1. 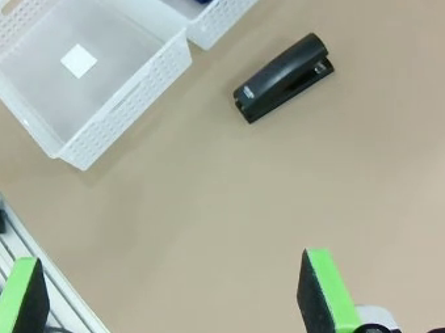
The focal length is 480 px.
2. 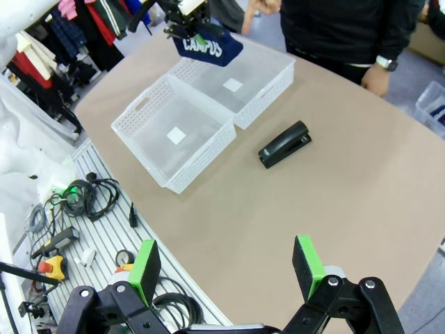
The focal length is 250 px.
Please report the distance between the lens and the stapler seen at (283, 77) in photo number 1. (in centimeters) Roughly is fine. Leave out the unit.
50
